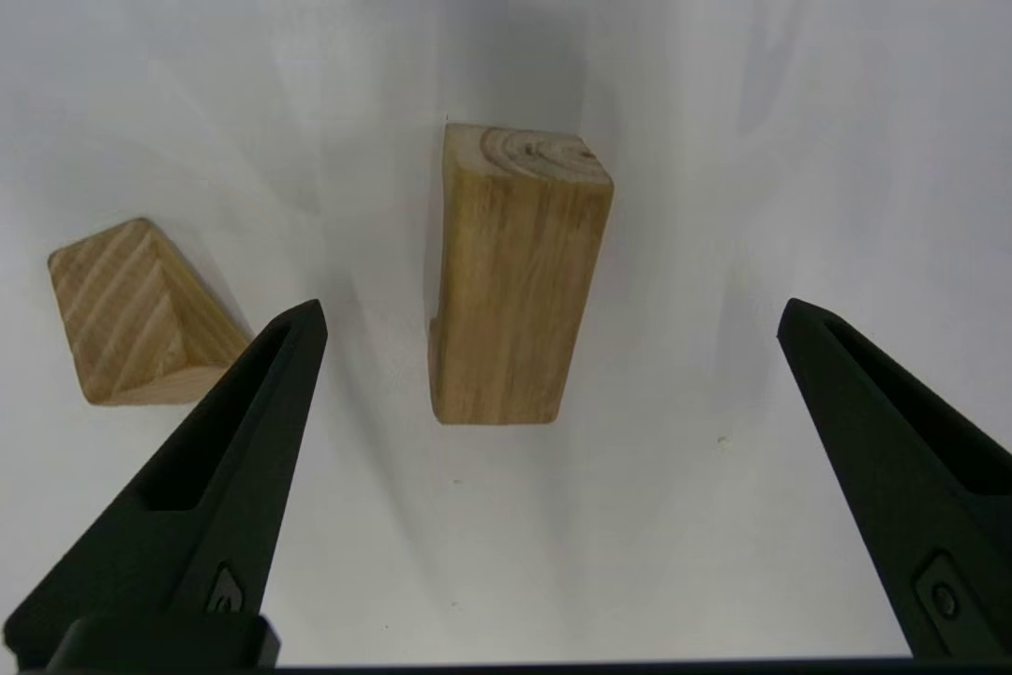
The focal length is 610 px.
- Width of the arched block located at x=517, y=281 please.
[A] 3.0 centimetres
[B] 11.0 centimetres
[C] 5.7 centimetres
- [A]
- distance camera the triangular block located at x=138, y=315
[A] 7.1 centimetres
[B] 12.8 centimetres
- [B]
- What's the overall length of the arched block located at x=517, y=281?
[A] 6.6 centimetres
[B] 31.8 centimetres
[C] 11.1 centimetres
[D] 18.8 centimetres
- [A]
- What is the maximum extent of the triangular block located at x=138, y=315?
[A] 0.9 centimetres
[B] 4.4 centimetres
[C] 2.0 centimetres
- [B]
